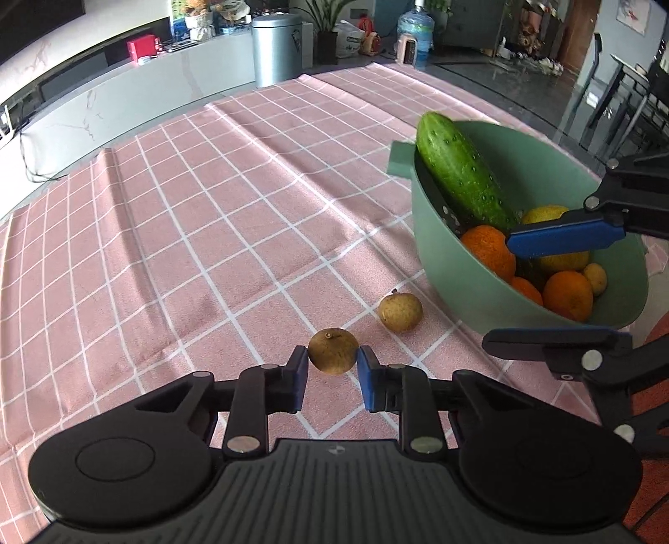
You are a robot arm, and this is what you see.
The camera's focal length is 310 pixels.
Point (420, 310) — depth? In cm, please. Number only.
18.4
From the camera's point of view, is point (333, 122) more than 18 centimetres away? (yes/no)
Yes.
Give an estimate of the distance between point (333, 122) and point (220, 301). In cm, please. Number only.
26.6
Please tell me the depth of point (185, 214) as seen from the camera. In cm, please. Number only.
24.8
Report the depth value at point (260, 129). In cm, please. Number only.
33.3
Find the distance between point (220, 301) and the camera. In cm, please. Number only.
19.9
